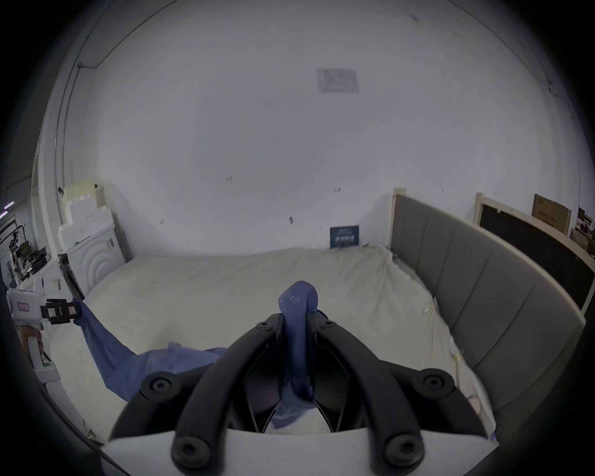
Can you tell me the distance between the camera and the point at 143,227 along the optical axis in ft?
3.590

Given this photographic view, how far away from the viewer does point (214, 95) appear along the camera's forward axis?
73.7 centimetres

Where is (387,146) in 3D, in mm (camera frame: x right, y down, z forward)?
(499, -512, 816)

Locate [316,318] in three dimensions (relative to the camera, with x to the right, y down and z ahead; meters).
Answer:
(0.011, 0.047, 0.096)

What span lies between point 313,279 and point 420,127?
41.86 inches

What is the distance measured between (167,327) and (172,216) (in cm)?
84.8

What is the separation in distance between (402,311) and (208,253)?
46.15 inches

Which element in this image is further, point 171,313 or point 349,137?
point 349,137

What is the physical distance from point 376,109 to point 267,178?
28.87 inches

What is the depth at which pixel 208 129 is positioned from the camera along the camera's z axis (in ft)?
2.707

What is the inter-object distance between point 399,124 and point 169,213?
1591 mm

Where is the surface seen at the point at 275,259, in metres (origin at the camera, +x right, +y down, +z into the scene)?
(-0.123, 0.116, 0.952)

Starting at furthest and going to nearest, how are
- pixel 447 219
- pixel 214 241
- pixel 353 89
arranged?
pixel 214 241
pixel 353 89
pixel 447 219

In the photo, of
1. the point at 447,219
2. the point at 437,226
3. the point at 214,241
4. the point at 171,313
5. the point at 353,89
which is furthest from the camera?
the point at 214,241

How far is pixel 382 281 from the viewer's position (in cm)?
64.1

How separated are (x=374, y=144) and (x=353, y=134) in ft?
0.421

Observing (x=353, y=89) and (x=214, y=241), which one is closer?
(x=353, y=89)

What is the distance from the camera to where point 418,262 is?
60.8 cm

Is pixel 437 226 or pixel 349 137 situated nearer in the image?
pixel 437 226

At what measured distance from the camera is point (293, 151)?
86.9 cm

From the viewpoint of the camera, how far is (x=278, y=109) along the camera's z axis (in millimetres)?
780

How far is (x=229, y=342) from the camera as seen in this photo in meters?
0.458

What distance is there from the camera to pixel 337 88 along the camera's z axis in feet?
2.325
